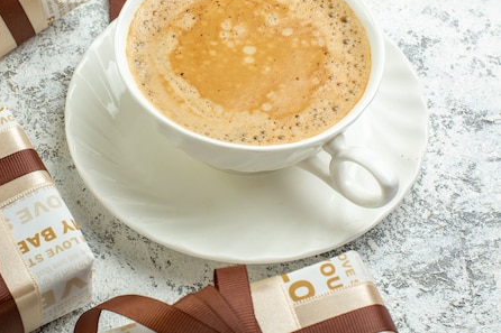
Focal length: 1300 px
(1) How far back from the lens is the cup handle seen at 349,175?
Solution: 52.1 cm
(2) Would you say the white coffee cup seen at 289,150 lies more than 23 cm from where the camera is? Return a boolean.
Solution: True
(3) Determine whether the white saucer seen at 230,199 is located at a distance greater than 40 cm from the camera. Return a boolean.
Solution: True
